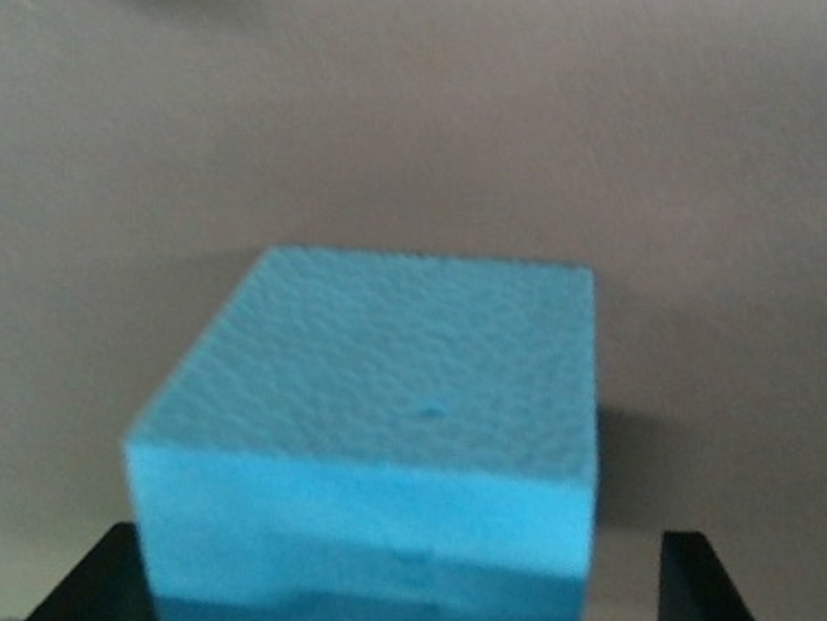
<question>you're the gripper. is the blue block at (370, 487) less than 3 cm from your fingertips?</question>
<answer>no</answer>
